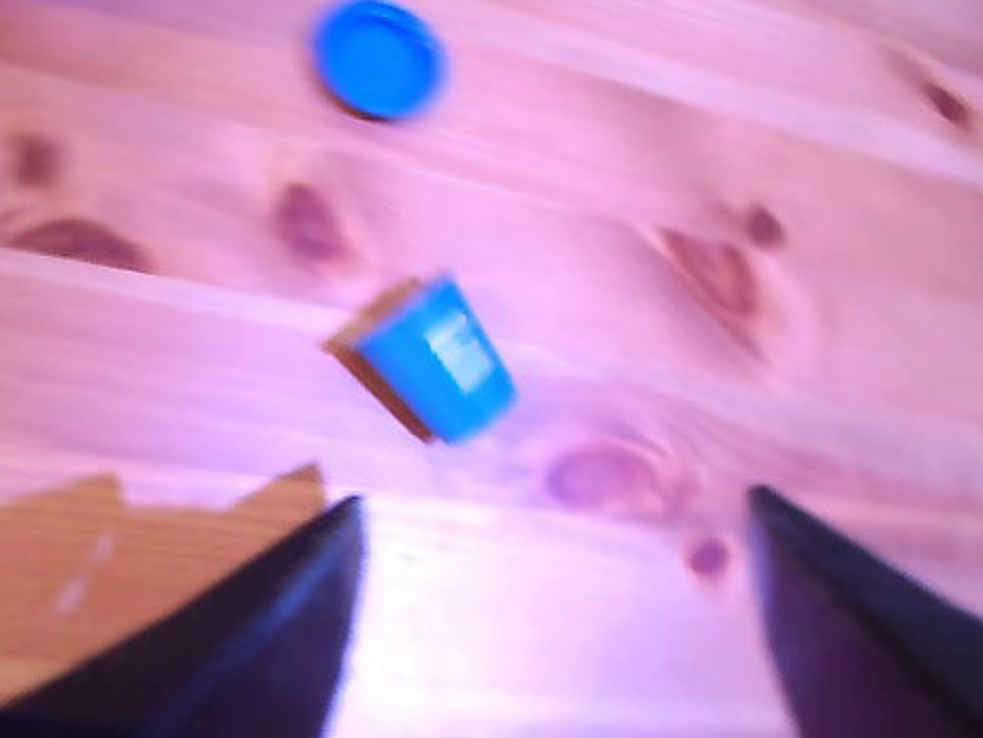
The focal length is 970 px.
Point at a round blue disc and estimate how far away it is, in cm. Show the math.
Pixel: (382, 62)
Endpoints: (318, 58), (444, 58)
Size in pixels = 444 - 318 = 126 px
Actual size ≈ 3.7 cm
Depth = focal length · actual size / size in pixels = 970 · 3.7 / 126 = 28.5 cm
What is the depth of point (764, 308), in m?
0.314
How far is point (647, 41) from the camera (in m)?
0.322
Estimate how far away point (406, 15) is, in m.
0.285
